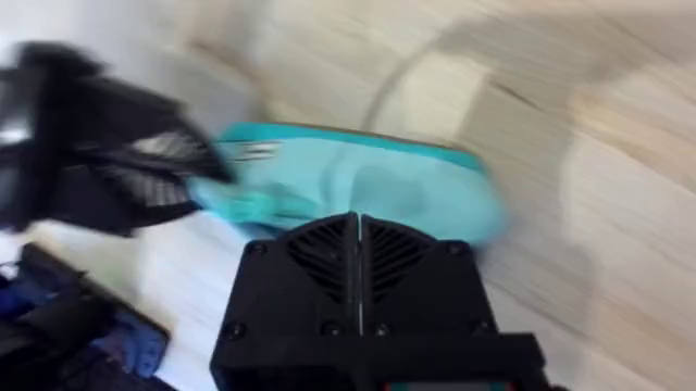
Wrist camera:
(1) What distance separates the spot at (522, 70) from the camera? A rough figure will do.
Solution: It's about 276 mm away.
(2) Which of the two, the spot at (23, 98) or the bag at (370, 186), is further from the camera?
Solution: The farther one is the bag at (370, 186).
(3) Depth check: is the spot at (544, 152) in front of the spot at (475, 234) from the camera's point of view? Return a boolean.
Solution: False
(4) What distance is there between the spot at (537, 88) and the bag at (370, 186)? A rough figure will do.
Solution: Around 136 mm, point to point.
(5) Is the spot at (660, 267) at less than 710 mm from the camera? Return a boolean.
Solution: True
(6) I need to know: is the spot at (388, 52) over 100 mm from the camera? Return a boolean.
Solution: True
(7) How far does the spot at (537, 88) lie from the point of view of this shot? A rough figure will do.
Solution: It's 276 mm away.
